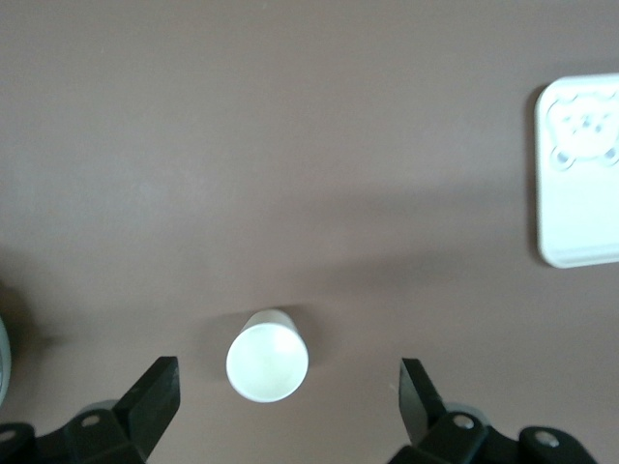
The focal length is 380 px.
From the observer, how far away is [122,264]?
16.04 inches

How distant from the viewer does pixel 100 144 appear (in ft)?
1.29

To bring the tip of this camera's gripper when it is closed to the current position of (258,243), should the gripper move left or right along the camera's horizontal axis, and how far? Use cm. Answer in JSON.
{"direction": "left", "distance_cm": 5.0}

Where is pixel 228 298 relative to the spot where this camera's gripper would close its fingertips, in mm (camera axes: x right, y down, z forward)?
(-84, 8, 259)

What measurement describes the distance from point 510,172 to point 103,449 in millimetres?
472

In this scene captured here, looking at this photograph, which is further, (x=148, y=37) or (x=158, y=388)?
(x=148, y=37)

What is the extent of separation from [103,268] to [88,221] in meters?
0.05

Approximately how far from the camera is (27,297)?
1.315 ft

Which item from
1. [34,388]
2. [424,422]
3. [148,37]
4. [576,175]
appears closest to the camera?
[424,422]

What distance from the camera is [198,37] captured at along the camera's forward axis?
1.285 ft

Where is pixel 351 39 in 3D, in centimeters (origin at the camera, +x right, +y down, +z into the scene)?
(4.3, -21.6, 40.8)

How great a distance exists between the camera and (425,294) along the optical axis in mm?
447

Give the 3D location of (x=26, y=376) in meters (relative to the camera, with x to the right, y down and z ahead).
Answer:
(-0.315, 0.155, 0.409)

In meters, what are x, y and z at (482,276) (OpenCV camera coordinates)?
(0.205, 0.049, 0.453)

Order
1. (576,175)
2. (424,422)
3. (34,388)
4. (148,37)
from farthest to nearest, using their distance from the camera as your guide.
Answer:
(576,175)
(34,388)
(148,37)
(424,422)

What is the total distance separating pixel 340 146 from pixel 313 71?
0.09 meters

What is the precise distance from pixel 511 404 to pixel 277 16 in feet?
1.77

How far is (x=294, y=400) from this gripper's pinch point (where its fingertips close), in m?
0.31

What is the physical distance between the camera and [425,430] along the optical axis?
114mm

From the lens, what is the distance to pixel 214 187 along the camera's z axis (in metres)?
0.41

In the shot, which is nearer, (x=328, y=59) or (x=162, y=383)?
(x=162, y=383)

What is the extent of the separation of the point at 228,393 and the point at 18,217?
29.7cm

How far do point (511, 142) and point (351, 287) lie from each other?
0.26 m

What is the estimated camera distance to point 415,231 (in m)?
0.44

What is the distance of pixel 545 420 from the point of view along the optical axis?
481mm

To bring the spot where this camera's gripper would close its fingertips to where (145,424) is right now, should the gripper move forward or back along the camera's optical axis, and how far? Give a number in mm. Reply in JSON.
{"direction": "back", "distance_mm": 43}
